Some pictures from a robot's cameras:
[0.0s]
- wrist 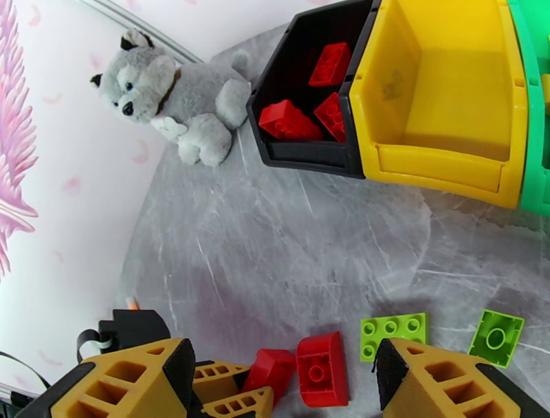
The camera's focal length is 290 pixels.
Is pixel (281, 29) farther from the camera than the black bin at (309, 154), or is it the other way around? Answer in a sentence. Pixel (281, 29) is farther.
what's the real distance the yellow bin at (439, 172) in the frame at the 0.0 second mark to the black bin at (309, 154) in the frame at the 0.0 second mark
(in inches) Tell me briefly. roughly 4.6 inches
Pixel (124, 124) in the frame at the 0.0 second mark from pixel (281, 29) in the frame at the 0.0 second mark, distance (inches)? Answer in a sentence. The distance is about 16.2 inches.
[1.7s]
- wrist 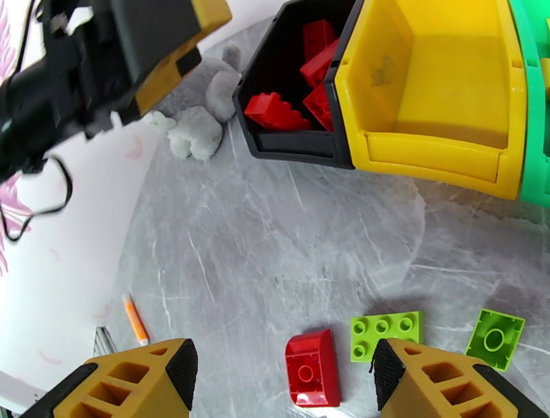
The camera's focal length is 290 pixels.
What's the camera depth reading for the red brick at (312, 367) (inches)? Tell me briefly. Somewhere near 7.2 inches.
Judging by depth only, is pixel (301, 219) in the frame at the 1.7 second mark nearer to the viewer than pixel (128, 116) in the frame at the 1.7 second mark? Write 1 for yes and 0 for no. 0
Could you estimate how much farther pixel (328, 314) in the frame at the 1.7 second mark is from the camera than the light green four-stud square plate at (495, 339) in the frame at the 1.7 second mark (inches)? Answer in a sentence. That's about 3.9 inches.
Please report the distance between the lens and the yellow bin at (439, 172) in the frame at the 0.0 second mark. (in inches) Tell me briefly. Estimated at 6.6 inches.
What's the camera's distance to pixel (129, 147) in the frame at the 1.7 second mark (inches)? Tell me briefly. 23.6 inches from the camera.
